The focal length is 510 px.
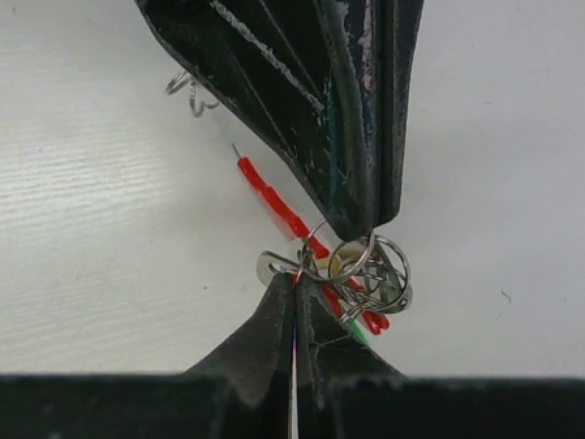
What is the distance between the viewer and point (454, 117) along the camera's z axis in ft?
1.029

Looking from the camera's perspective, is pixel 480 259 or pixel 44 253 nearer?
pixel 44 253

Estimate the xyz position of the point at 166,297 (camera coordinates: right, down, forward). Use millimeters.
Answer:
(-66, 41, 267)

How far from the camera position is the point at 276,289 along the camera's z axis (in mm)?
127

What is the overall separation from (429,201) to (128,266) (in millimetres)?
175

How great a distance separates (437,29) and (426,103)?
51 millimetres

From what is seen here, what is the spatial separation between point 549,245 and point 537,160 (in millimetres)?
54

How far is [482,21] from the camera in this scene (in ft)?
1.073

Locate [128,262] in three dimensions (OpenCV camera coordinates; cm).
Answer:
(-8.5, 2.2, 26.6)

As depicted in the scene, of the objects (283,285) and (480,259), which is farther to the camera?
(480,259)

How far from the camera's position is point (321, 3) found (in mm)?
93

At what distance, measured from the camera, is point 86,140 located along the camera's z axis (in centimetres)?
27.0

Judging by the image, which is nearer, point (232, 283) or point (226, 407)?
point (226, 407)

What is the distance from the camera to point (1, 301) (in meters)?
0.252

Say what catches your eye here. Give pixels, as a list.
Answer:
- keyring (374, 276)

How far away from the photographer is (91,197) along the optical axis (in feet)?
0.875

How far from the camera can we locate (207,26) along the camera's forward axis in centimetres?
13.1

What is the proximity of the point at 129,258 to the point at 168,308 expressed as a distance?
0.033 meters
